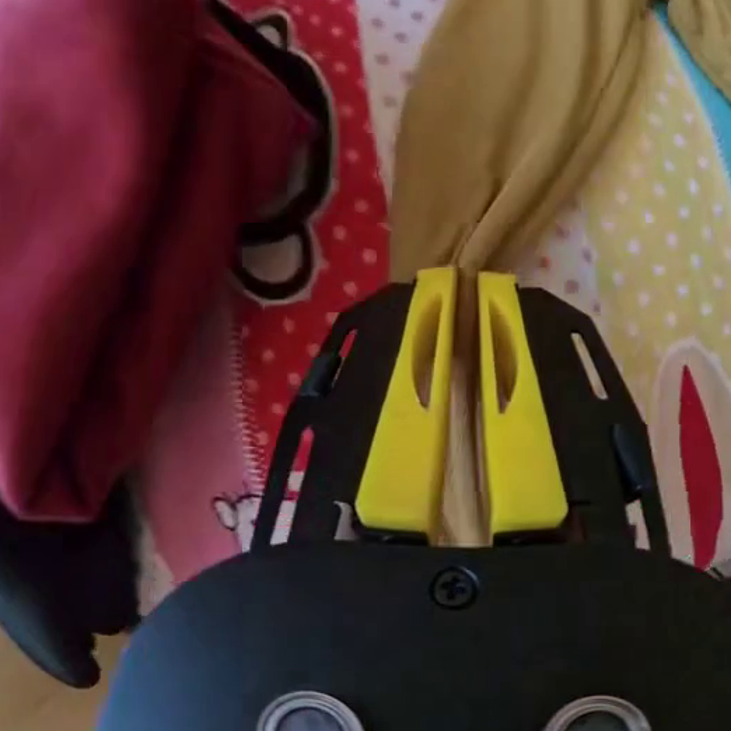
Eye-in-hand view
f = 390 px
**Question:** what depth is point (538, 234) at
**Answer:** 18.6cm

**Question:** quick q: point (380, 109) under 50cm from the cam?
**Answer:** Yes

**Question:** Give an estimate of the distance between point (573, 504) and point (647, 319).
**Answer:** 17.1cm

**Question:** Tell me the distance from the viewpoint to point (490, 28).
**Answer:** 16.7cm

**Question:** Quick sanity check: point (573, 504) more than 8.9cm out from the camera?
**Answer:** No

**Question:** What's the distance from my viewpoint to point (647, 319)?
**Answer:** 17.8cm

